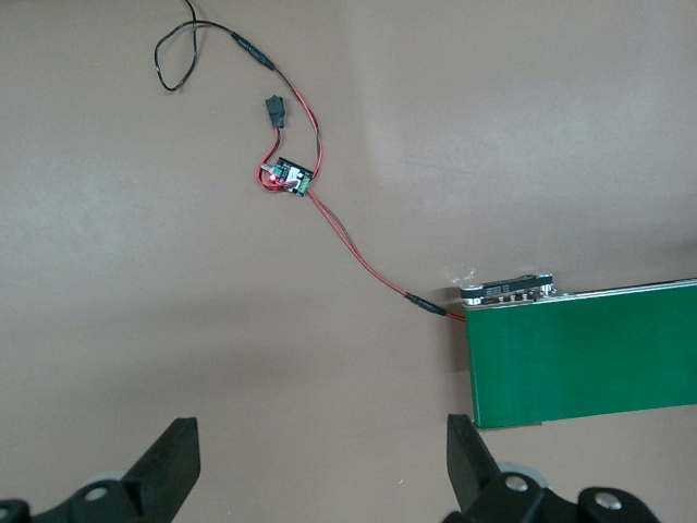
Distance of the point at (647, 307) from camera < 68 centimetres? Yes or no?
Yes

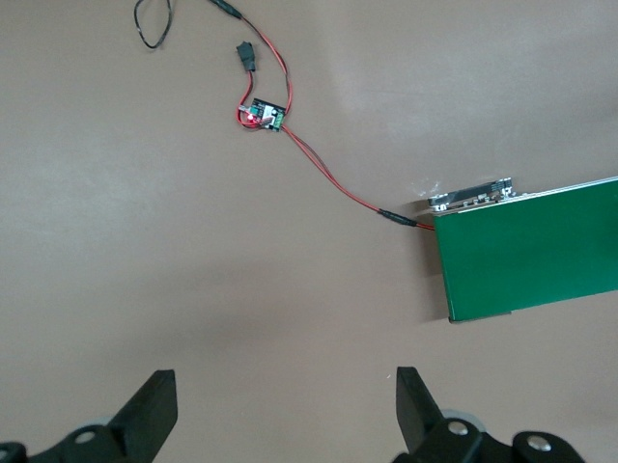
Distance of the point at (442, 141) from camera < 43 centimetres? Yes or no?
No

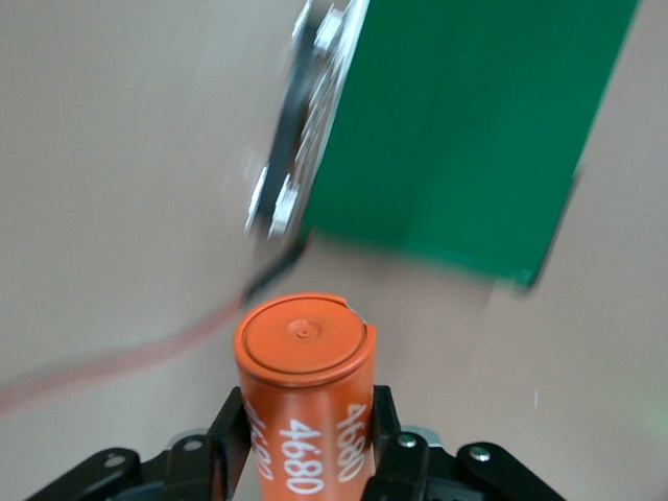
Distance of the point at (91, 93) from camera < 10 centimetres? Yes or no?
No

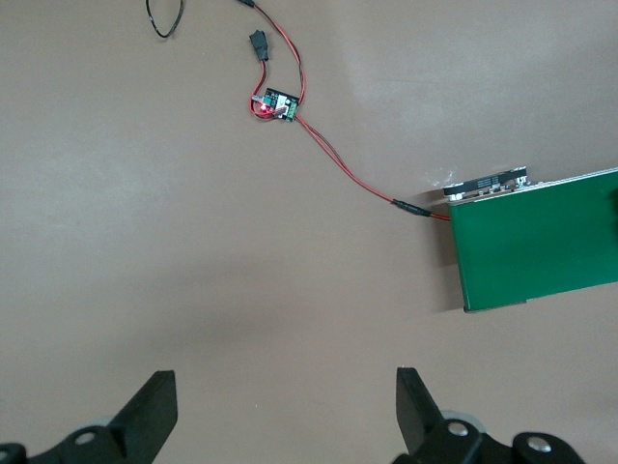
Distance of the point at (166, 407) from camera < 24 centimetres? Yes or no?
Yes

